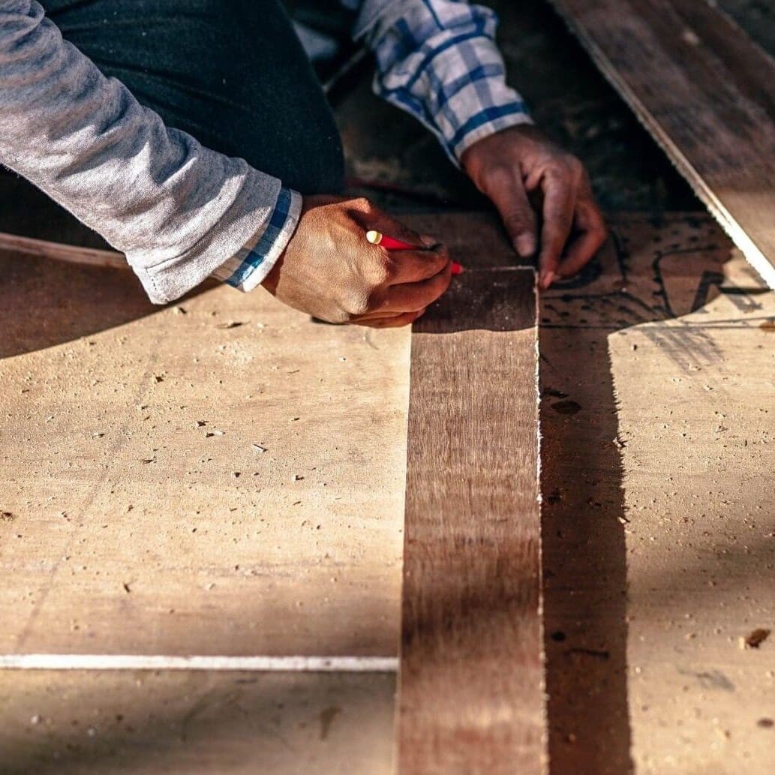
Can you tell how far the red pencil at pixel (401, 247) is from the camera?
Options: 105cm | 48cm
105cm
